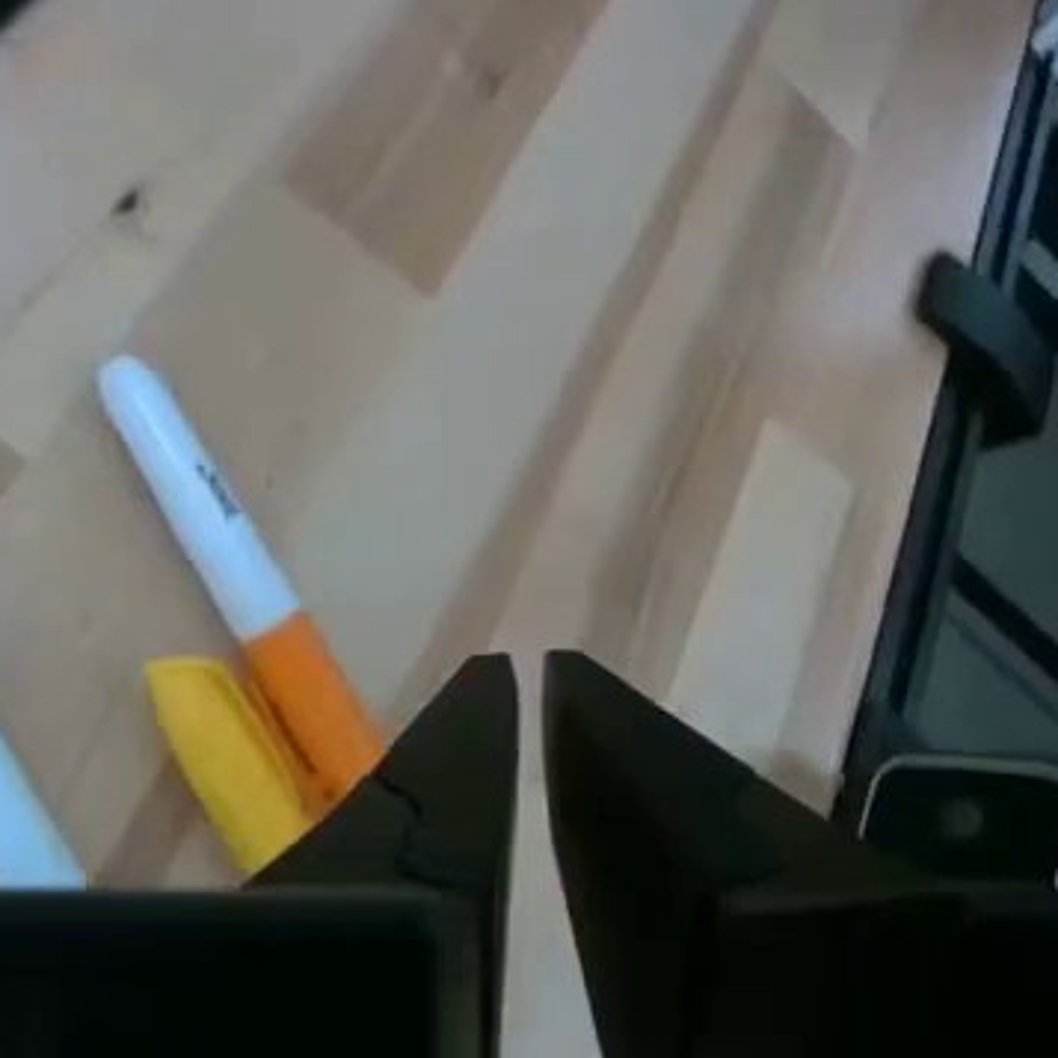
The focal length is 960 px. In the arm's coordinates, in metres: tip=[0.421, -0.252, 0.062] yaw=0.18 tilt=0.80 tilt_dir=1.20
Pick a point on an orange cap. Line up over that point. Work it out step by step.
Orange cap: pixel (309, 703)
Where the gripper would land: (343, 742)
Gap right in the image ≈ -0.006 m
Gap up in the image ≈ 0.005 m
Image right, in the arm's axes = (cos(yaw), sin(yaw)) = (cos(0.18), sin(0.18)) = (0.984, 0.179)
Image up, in the arm's axes = (-sin(yaw), cos(yaw)) = (-0.179, 0.984)
Move = gap right * image right + gap up * image up = -0.006 * (0.984, 0.179) + 0.005 * (-0.179, 0.984) = (-0.007, 0.004) m
Target = tip + move = (0.421, -0.252) + (-0.007, 0.004) = (0.414, -0.248) m
Length of the move = sqrt((-0.007)^2 + 0.004^2) = 0.008 m
Lined up before the move (within 0.02 m)? 0.008 < 0.02, so yes
